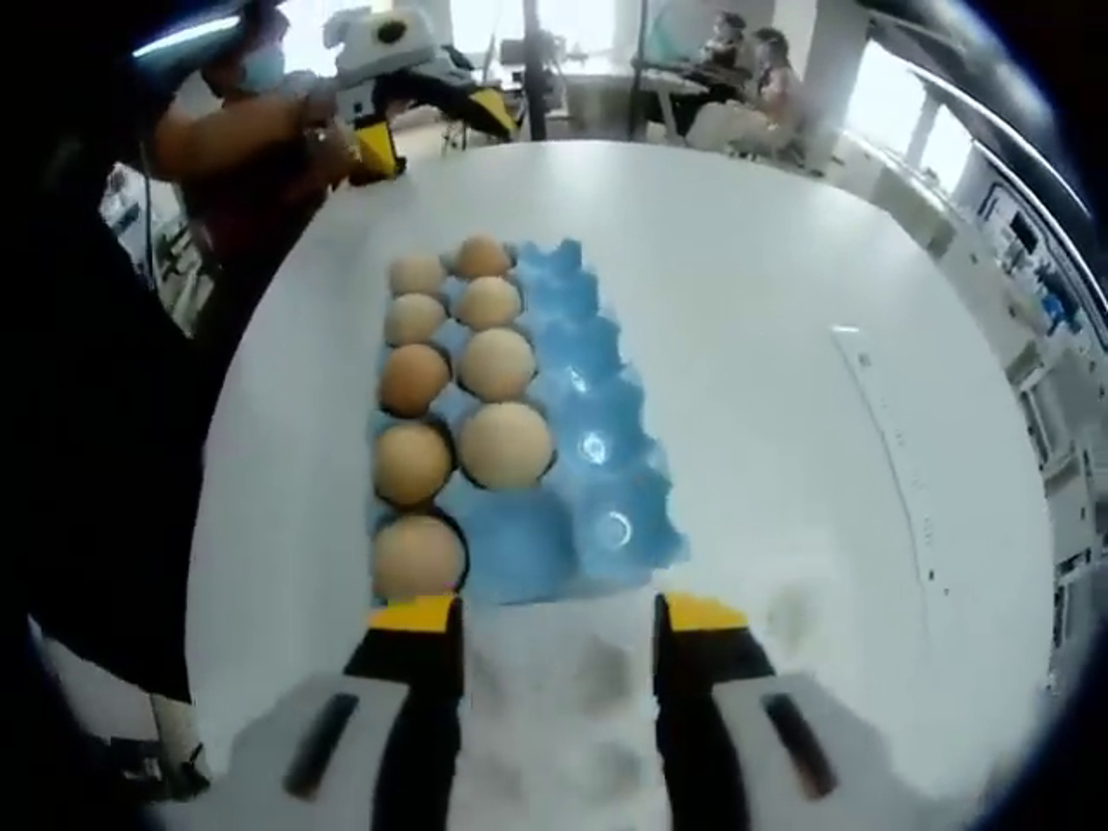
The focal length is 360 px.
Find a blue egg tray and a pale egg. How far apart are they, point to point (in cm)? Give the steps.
Blue egg tray: pixel (591, 532), depth ≈ 15.1 cm
Pale egg: pixel (497, 359), depth ≈ 17.1 cm
Gap across the image ≈ 8.9 cm
Depth gap = 17.1 - 15.1 = 2.0 cm
Straight-line distance = √(gap across the image² + depth gap²) = √(8.9² + 2.0²) = 9.1 cm
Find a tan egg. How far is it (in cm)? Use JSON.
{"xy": [409, 450], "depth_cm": 14.7}
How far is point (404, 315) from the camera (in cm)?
18.7
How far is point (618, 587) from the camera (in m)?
0.139
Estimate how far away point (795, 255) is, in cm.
31.3
